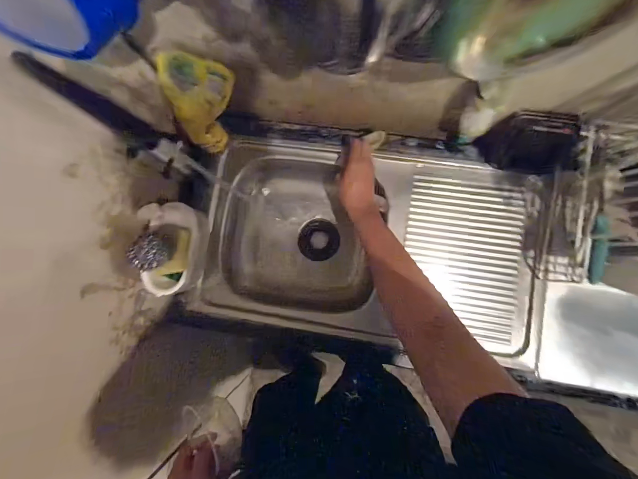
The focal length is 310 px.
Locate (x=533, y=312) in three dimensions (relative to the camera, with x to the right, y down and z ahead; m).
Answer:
(0.437, 0.149, 0.623)

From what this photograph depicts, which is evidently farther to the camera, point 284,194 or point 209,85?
point 284,194

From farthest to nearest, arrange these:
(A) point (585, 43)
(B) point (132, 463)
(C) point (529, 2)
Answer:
(B) point (132, 463) → (A) point (585, 43) → (C) point (529, 2)

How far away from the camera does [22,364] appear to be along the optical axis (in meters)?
0.519

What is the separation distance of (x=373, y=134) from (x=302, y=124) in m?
0.177

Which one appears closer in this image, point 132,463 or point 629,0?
point 629,0

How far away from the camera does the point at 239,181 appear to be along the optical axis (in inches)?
29.61

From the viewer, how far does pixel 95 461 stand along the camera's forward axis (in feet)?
2.082

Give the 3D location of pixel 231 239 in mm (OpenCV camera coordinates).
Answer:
(-213, -1, 744)

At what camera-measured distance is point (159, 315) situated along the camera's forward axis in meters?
0.706

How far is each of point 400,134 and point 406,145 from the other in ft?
0.102

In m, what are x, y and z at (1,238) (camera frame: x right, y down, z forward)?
(-0.442, -0.001, 0.425)

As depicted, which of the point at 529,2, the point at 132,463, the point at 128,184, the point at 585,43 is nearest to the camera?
the point at 529,2

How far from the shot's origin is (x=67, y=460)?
1.931ft

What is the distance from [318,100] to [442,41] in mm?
439

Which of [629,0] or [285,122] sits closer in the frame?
[629,0]

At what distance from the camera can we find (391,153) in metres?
0.716

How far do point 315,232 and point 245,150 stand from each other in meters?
0.267

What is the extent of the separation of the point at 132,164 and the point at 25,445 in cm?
52.4

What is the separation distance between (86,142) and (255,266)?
41.3cm

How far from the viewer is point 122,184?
569 mm

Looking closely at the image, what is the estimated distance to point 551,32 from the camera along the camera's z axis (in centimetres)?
28.7

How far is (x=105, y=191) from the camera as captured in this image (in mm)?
534
